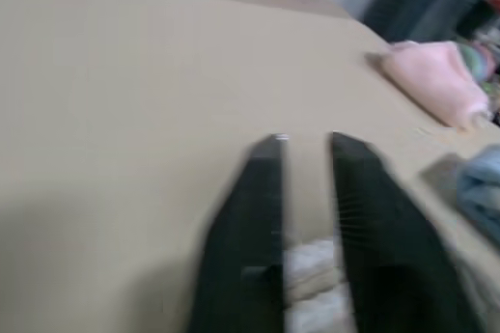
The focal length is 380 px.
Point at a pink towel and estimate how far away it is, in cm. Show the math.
Position in the image: (430, 72)
Edges: (404, 42), (478, 116)
Apparent size = √((478 - 404)² + (116 - 42)²) = 105 px
Physical size ≈ 14.4 cm
Depth = focal length · physical size / apparent size = 380 · 14.4 / 105 = 52.1 cm
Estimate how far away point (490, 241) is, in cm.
30.9
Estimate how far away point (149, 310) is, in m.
0.13
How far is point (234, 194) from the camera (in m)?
0.08
